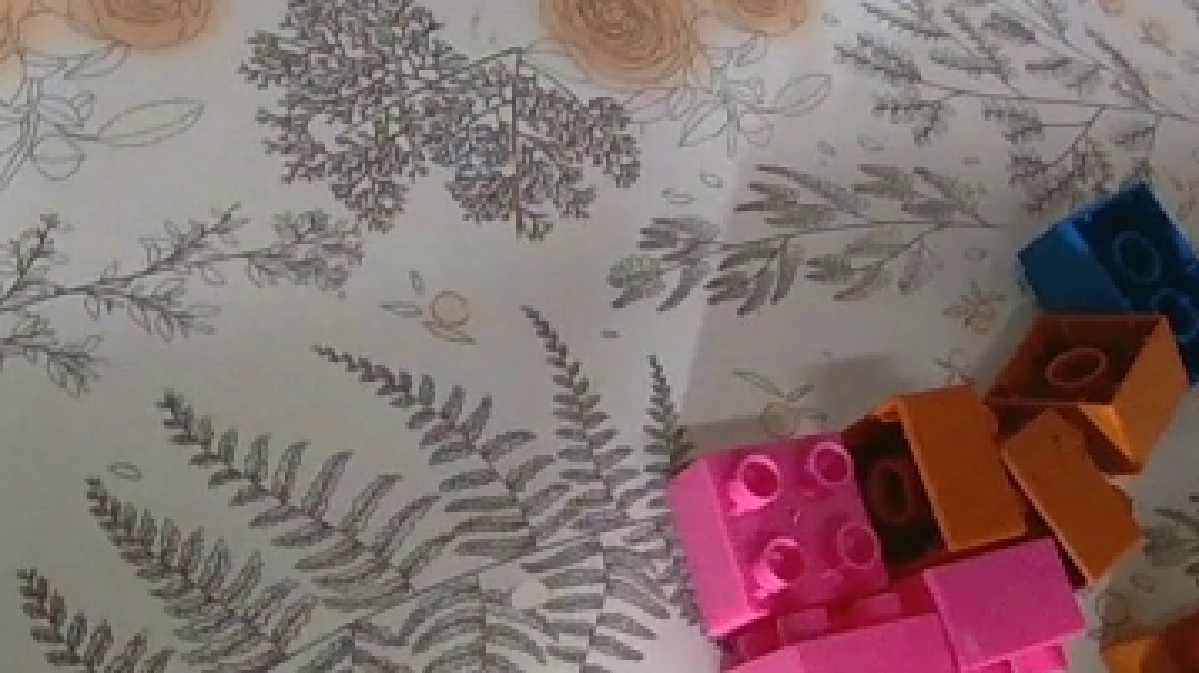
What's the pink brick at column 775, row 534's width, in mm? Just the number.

36

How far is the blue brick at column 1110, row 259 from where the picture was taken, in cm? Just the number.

30.6

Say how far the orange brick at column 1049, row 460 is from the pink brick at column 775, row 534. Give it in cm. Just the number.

6.0

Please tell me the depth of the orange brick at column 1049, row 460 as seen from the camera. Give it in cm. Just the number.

26.0

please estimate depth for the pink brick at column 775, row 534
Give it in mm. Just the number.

244

